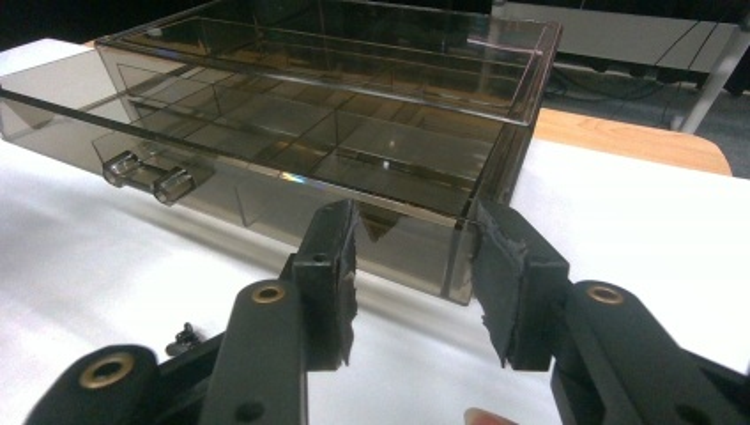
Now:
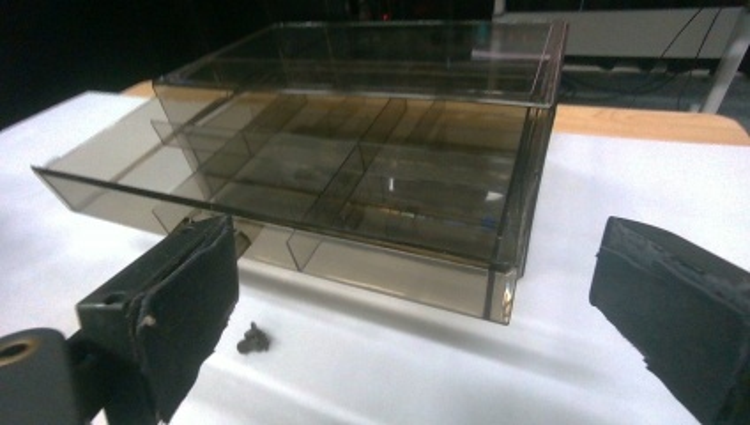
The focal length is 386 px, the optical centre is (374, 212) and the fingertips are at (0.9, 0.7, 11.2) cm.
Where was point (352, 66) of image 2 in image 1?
[344, 41]
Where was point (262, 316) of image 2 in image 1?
[201, 313]
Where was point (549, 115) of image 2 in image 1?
[527, 131]
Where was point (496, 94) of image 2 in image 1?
[479, 104]
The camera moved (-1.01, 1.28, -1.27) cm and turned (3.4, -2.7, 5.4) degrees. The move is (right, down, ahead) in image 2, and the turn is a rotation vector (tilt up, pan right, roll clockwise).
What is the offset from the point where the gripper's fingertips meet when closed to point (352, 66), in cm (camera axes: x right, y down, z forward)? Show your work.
In image 1: (344, 41)
Lens distortion: small
Without the rotation = (344, 41) rotated by (-3.4, 2.7, -5.4) degrees = (348, 71)
Shift in y = 71 − 66 = 5 px, too small to triangulate
Estimated depth ≈ 30.9 cm
Right of the camera = (x − centre x) × depth / focal length = (352 − 374) × 30.9 / 386 = -1.8 cm
Down from the camera = (y − centre y) × depth / focal length = (66 − 212) × 30.9 / 386 = -11.7 cm
Offset = (right, down, depth) − fingertips = (-1.8, -11.7, 30.9) − (0.9, 0.7, 11.2) = (-2.7, -12.4, 19.7) cm
Between the fingers? no
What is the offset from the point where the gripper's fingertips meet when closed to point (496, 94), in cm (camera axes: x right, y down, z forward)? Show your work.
In image 1: (479, 104)
Lens distortion: small
Without the rotation = (479, 104) rotated by (-3.4, 2.7, -5.4) degrees = (487, 117)
Shift in y = 117 − 94 = 23 px
Pixels from centre = 117 − 212 = -95 px
Depth = (focal length × move down − pixels from centre × move ahead) / shift = (386 × 1.28 − (-95) × (-1.27)) / 23 = (494.08 − 120.65) / 23 = 373.43 / 23 = 16.2 cm
Right of the camera = (x − centre x) × depth / focal length = (496 − 374) × 16.2 / 386 = 5.1 cm
Down from the camera = (y − centre y) × depth / focal length = (94 − 212) × 16.2 / 386 = -5.0 cm
Offset = (right, down, depth) − fingertips = (5.1, -5.0, 16.2) − (0.9, 0.7, 11.2) = (4.2, -5.7, 5.0) cm
Between the fingers? no
